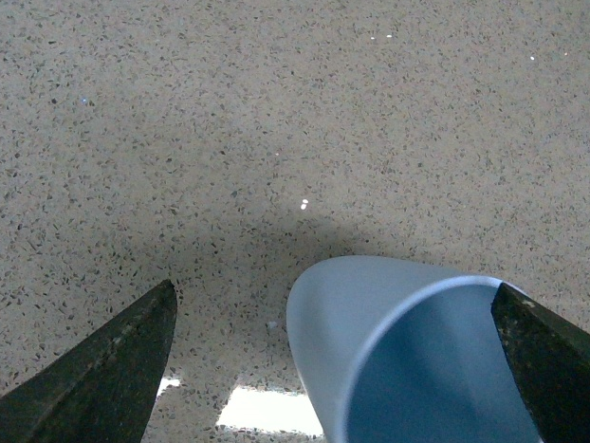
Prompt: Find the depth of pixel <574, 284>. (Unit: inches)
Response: 10.0 inches.

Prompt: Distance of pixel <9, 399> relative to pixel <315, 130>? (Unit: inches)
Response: 7.8 inches.

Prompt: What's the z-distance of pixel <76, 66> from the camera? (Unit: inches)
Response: 8.0 inches.

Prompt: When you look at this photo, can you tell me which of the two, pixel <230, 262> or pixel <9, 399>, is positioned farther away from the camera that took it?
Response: Pixel <230, 262>.

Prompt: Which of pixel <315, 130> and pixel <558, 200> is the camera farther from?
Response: Pixel <558, 200>.

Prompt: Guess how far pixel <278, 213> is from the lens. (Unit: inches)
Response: 8.4 inches.

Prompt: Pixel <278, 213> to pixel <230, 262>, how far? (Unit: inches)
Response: 1.5 inches.

